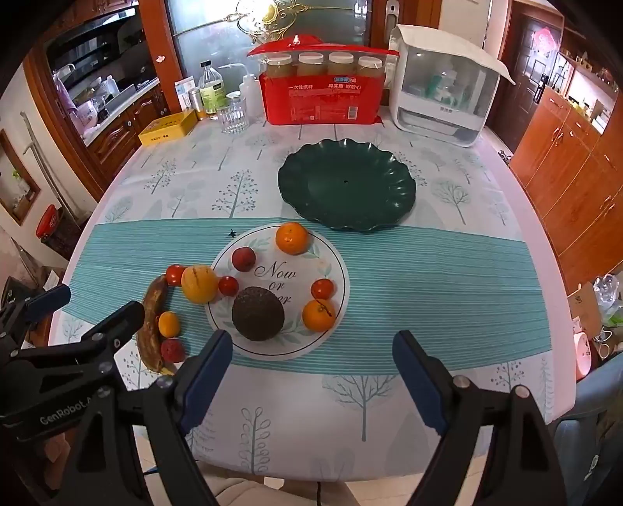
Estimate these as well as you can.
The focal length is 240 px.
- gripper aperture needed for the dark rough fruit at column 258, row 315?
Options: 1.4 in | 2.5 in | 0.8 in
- 2.5 in
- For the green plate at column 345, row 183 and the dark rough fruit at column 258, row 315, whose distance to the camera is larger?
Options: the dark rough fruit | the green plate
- the green plate
